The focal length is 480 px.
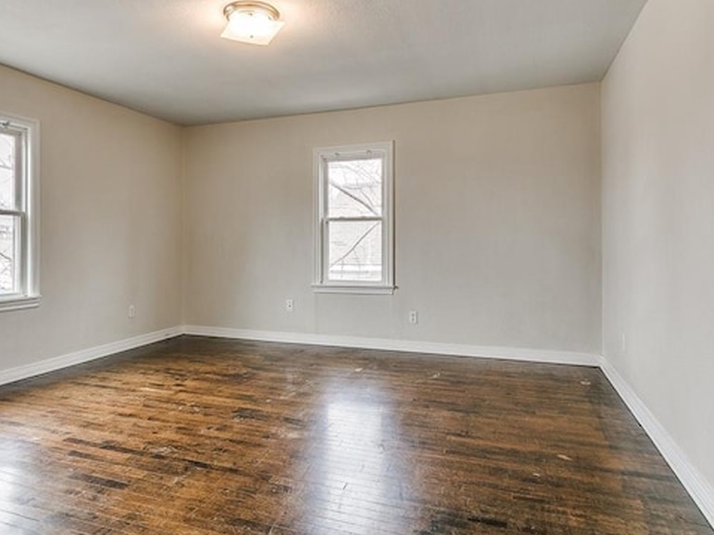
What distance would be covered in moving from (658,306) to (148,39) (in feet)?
12.1

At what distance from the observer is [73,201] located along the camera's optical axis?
4337 mm

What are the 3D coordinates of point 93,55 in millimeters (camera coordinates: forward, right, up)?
(3472, -2027, 1627)

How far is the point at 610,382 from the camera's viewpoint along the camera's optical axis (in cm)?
405

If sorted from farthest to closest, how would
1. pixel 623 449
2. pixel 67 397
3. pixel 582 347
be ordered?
pixel 582 347, pixel 67 397, pixel 623 449

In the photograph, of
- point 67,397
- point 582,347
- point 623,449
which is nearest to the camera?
point 623,449

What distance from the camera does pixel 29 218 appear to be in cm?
392

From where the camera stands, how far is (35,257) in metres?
4.00

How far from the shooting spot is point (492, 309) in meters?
4.85

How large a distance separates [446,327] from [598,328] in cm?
137

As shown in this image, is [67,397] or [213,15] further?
[67,397]

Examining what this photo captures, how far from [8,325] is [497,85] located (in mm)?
4739

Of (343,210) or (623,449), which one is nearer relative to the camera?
(623,449)

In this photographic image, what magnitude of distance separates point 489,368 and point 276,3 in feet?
11.2

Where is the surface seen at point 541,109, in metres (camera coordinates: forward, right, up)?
(4.61, 1.75, 1.52)

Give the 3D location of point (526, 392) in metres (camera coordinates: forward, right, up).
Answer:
(3.80, 1.27, -0.93)

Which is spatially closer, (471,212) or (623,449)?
(623,449)

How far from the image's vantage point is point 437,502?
7.23 ft

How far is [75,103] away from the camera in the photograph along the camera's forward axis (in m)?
4.29

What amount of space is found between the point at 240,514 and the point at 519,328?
3441 mm

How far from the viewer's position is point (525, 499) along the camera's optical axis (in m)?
2.25

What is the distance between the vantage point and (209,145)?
5.70 meters

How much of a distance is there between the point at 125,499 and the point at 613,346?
12.1 ft
